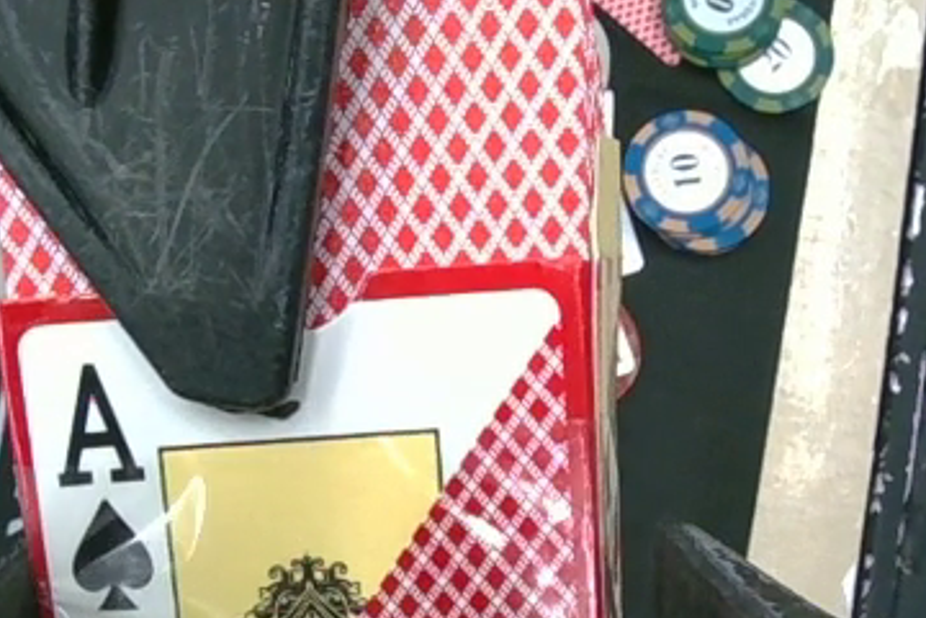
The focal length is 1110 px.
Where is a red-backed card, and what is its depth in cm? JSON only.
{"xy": [322, 572], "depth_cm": 12.0}
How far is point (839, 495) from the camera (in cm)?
35.9
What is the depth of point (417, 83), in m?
0.113
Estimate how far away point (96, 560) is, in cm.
12.1
